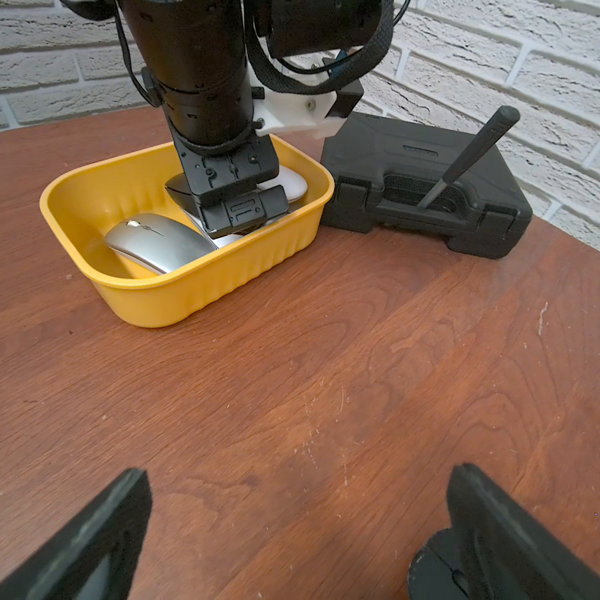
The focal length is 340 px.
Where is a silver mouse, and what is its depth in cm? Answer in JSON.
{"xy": [162, 244], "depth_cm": 30.8}
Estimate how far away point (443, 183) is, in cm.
34.7
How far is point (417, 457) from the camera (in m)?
0.237
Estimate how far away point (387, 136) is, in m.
0.437
